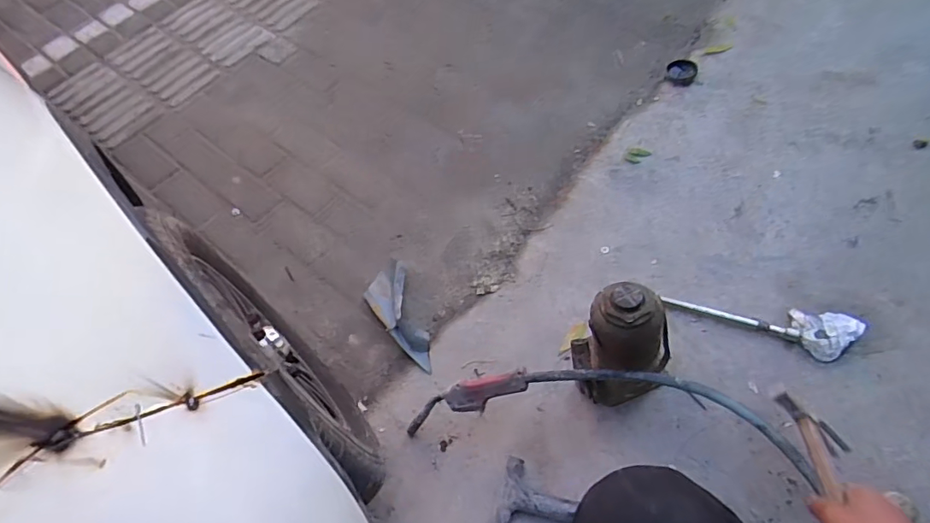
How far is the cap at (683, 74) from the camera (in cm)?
134.4
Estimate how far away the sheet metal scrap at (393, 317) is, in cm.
106.4
